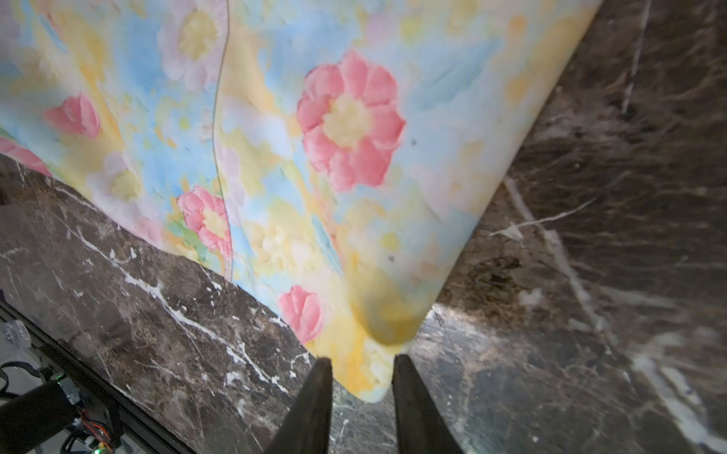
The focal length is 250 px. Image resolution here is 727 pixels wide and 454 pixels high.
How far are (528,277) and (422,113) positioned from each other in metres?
0.073

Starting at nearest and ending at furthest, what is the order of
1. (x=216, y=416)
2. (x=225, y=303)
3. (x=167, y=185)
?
1. (x=167, y=185)
2. (x=225, y=303)
3. (x=216, y=416)

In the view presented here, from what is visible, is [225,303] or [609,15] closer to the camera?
[609,15]

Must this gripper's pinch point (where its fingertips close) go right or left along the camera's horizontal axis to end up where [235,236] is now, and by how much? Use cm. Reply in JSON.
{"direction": "left", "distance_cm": 7.5}

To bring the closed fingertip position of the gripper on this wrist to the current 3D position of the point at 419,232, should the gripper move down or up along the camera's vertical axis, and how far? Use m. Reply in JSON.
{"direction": "up", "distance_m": 0.048}

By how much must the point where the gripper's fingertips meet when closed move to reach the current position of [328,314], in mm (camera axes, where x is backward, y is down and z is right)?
(-37, -8, -17)

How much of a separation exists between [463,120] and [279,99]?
3.11 inches

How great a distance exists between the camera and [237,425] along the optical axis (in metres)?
0.213

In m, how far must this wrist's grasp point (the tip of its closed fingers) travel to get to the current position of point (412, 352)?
0.045

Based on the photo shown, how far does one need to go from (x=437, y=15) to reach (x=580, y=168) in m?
0.069

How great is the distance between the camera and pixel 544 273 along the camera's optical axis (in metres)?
0.099

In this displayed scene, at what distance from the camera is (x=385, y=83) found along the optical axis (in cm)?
9.4

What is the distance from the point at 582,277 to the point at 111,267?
0.362 m

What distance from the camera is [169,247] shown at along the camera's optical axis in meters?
0.189

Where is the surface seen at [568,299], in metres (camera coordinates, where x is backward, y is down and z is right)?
(-0.097, 0.026, 0.078)

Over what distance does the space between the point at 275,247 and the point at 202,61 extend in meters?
0.094

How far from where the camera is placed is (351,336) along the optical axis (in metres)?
0.125

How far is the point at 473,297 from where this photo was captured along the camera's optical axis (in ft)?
0.367

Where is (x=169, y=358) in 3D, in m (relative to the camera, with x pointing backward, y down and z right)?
(-0.238, 0.117, -0.182)

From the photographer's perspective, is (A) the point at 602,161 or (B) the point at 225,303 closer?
(A) the point at 602,161

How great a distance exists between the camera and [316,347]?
138 mm

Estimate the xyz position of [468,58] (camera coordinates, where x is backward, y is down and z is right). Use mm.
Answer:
(-86, -53, 35)

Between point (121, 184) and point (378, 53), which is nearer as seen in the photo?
point (378, 53)

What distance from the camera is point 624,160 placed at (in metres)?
0.083

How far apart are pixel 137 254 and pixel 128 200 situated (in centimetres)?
6.7

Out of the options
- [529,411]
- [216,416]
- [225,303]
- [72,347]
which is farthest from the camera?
[72,347]

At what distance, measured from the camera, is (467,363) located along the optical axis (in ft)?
0.390
